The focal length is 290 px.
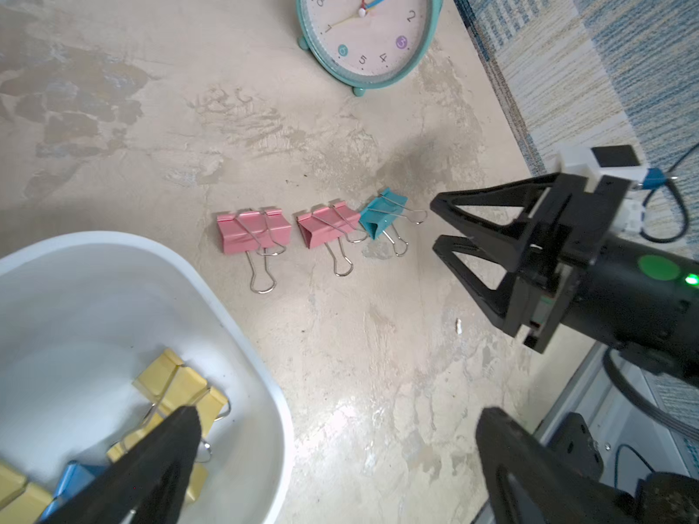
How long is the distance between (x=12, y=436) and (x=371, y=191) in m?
0.28

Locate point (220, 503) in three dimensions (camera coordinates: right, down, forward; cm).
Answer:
(-7.6, 13.4, 17.5)

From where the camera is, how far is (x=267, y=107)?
25.0cm

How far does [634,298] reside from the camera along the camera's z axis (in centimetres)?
15.8

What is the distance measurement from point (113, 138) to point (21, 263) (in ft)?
0.36

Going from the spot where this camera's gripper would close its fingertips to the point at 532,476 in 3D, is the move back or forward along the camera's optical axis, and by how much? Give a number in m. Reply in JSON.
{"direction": "back", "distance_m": 0.024}

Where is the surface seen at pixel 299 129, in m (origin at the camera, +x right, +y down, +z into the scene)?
(-0.046, -0.112, 0.261)

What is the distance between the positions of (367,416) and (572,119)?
47.0 centimetres

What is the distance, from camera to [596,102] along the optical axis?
398 mm

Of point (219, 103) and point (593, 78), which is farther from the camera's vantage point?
point (593, 78)

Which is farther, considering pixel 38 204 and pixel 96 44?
pixel 96 44

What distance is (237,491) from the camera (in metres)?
0.17

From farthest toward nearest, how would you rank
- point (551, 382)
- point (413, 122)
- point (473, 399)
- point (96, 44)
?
point (551, 382)
point (413, 122)
point (473, 399)
point (96, 44)

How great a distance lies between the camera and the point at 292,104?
0.860 feet

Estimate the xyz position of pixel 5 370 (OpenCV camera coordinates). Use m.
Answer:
(-0.179, 0.053, 0.148)

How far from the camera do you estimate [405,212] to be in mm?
303

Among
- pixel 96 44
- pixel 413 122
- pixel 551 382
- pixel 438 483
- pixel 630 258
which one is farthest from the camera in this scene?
pixel 551 382

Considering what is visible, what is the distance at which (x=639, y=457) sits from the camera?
0.41 metres

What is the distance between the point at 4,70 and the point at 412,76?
0.35 m

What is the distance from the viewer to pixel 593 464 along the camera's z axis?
355 mm

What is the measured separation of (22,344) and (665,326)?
33.4 cm

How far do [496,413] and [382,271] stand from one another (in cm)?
19.1

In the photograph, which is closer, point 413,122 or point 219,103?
point 219,103

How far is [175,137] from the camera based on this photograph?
20.9 cm

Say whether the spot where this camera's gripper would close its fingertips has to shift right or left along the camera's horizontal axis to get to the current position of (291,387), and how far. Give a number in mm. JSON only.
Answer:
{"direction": "left", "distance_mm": 41}

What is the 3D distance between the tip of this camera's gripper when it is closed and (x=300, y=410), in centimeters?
13.9

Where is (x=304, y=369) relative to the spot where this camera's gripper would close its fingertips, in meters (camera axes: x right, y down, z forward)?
(-0.032, 0.029, 0.129)
